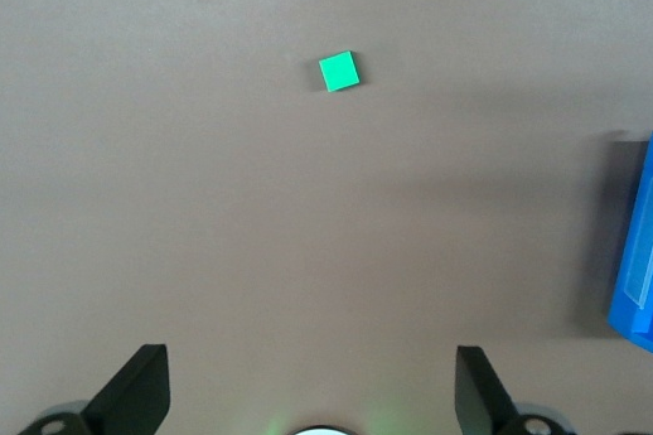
* **lateral and vertical end effector move to the small bright green cube at [338, 71]:** 4 millimetres to the right; 161 millimetres up
